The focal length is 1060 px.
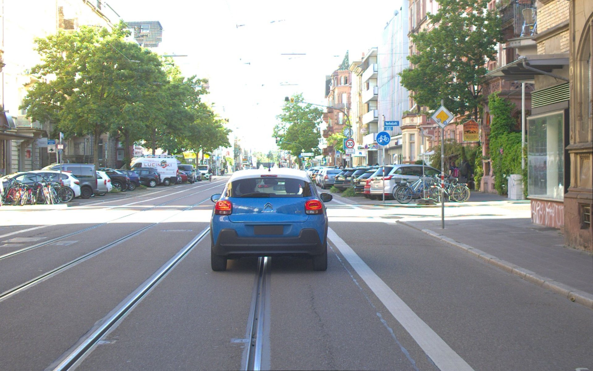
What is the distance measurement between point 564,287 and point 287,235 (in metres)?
3.72

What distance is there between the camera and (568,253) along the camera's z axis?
1829 centimetres

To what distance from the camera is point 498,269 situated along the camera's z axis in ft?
54.4

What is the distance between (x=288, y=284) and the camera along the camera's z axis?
1364 centimetres

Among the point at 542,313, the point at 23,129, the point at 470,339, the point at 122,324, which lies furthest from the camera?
the point at 23,129

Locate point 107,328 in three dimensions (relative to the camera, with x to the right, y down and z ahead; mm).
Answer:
(-1781, 1385, 10055)

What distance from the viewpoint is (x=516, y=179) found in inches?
1838

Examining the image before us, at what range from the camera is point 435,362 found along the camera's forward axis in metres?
8.38

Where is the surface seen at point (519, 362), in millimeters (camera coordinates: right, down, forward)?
(1808, 1440, 8510)

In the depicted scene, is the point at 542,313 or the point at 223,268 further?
the point at 223,268

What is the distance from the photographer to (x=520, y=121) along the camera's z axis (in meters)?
48.4

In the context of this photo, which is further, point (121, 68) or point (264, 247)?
point (121, 68)

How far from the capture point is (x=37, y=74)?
72.0 meters

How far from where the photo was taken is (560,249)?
1887 centimetres

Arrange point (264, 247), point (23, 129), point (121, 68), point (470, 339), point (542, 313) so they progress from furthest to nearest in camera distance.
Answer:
point (23, 129), point (121, 68), point (264, 247), point (542, 313), point (470, 339)

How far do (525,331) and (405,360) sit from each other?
2.13 meters

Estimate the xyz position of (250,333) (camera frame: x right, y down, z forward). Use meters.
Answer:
(-0.40, 1.39, 9.73)

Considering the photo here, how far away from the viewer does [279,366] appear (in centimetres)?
815

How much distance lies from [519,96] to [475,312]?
38.6m

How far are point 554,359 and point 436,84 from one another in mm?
44126

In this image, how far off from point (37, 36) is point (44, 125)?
704 centimetres

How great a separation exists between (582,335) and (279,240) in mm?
5399

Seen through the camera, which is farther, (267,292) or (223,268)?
(223,268)
